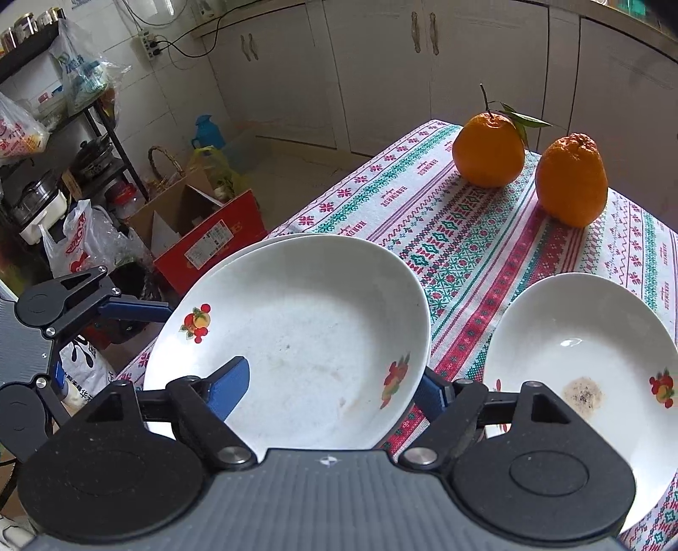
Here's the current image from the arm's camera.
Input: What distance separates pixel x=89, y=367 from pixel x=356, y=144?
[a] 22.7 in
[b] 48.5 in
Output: b
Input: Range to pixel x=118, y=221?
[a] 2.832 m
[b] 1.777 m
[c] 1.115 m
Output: c
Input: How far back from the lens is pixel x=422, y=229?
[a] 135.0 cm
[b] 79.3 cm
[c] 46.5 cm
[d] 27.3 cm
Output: d
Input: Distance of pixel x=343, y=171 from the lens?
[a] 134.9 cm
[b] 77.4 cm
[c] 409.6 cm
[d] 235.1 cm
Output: a
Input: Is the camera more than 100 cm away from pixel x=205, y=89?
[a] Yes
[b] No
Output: a
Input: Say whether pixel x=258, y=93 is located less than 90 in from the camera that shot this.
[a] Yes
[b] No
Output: a
